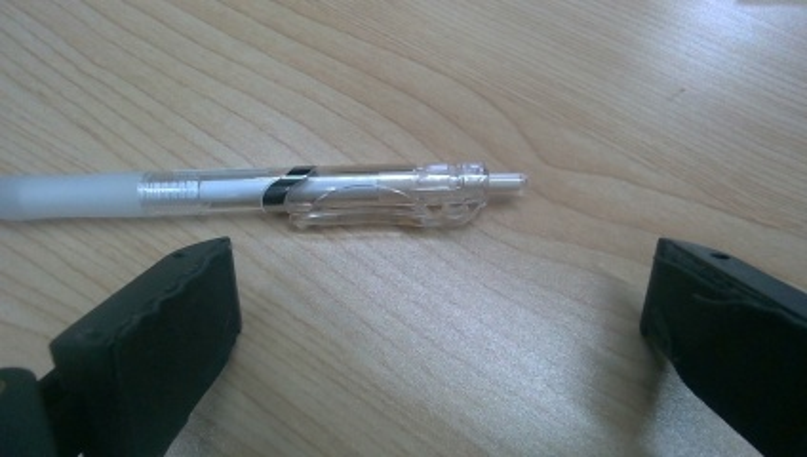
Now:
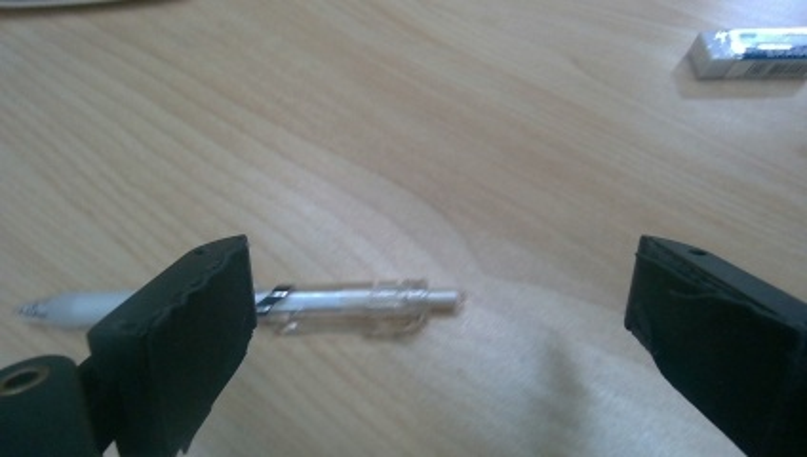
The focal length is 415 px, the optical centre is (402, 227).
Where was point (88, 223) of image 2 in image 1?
[39, 106]
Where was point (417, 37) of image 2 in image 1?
out of view
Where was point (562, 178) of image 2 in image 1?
[624, 67]
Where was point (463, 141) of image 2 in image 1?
[506, 28]
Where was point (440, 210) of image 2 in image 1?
[486, 97]
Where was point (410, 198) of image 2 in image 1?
[449, 85]
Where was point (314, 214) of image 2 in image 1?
[334, 99]
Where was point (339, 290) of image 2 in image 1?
[375, 172]
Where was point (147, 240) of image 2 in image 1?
[119, 126]
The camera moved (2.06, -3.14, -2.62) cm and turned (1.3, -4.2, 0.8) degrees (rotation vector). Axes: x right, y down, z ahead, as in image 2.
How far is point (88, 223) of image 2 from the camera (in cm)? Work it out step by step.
Same point in image 1: (39, 106)
Lens distortion: small
With the camera's turn undone = (39, 106) rotated by (-1.3, 4.2, -0.8) degrees = (90, 127)
Parallax in y = 127 - 223 = -96 px
Pixels from centre = 127 - 227 = -100 px
Depth = (focal length * move down - pixels from centre * move ahead) / parallax = (415 * (-3.14) - (-100) * (-2.62)) / (-96) = (-1303.1 - 262) / (-96) = -1565.1 / (-96) = 16.3 cm
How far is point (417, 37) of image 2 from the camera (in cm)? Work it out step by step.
Same point in image 1: out of view, so can't triangulate
Depth by eye ≈ 19.9 cm
